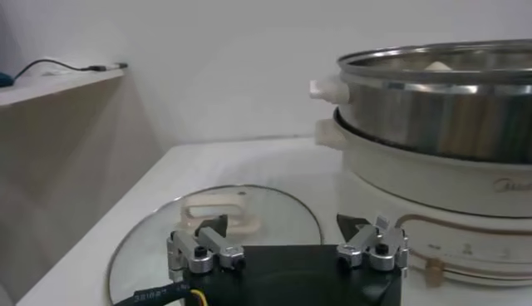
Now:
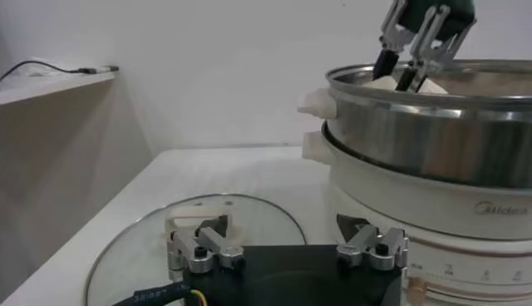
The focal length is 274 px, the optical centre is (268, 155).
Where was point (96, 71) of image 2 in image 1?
[105, 69]
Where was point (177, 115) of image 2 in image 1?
[186, 109]
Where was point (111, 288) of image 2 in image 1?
[132, 277]
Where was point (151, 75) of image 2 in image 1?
[159, 70]
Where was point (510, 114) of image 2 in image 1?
[529, 87]
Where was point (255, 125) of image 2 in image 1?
[264, 116]
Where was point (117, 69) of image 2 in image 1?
[126, 66]
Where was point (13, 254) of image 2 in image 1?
[34, 250]
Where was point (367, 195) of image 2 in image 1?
[382, 178]
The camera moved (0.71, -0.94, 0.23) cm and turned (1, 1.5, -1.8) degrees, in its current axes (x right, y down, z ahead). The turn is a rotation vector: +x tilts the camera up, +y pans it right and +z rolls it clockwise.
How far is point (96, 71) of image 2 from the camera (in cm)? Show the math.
Match in image 1: (105, 69)
Lens distortion: small
Corrected for the turn = (105, 69) rotated by (-1, -1.5, 1.8) degrees = (99, 68)
Disparity in x = 99 - 96 = 3 px, too small to triangulate
Estimated depth ~ 61.6 cm
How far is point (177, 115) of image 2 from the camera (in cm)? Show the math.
Match in image 1: (186, 109)
Lens distortion: small
Corrected for the turn = (186, 109) rotated by (-1, -1.5, 1.8) degrees = (180, 111)
Disparity in y = 111 - 115 = -4 px, too small to triangulate
Estimated depth ~ 70.0 cm
